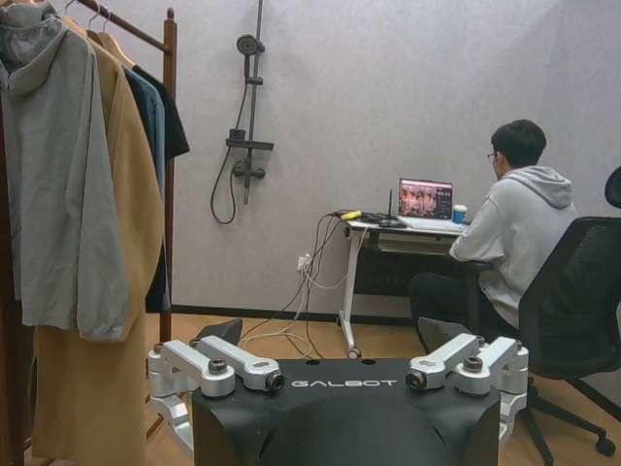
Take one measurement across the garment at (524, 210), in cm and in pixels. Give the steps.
True size ~ 52.9 cm
Opposite edges: (483, 289), (548, 167)
Size in pixels = sqrt((548 - 483)**2 + (289 - 167)**2) = 138 px
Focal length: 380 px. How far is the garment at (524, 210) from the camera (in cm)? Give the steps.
Distance from the camera = focal length * true size / size in pixels = 380 * 52.9 / 138 = 145.7 cm
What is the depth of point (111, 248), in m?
0.751
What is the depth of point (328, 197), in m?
2.392
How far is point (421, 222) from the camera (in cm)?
212.8
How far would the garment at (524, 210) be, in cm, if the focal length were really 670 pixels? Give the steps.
Distance from the camera = focal length * true size / size in pixels = 670 * 52.9 / 138 = 256.8 cm
